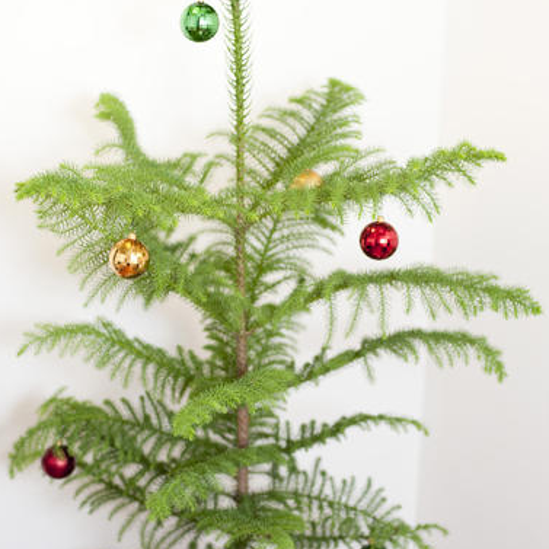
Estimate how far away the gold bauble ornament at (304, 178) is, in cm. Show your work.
Edges: (291, 183), (321, 181)
Real span ≈ 5.8 cm
Apparent span = √((321 - 291)² + (183 - 181)²) = 30 px
Focal length ≈ 890 px
Depth = focal length · real span / apparent span = 890 · 5.8 / 30 = 172.1 cm
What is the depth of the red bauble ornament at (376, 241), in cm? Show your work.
Edges: (378, 220), (378, 261)
Real span ≈ 6.9 cm
Apparent span = 261 - 220 = 41 px
Depth = focal length · real span / apparent span = 890 · 6.9 / 41 = 149.8 cm
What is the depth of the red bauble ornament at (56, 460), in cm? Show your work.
Edges: (58, 444), (58, 480)
Real span ≈ 7.2 cm
Apparent span = 480 - 444 = 36 px
Depth = focal length · real span / apparent span = 890 · 7.2 / 36 = 178.0 cm
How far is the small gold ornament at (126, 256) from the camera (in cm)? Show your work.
Edges: (130, 233), (130, 280)
Real span ≈ 7.4 cm
Apparent span = 280 - 233 = 47 px
Depth = focal length · real span / apparent span = 890 · 7.4 / 47 = 140.1 cm
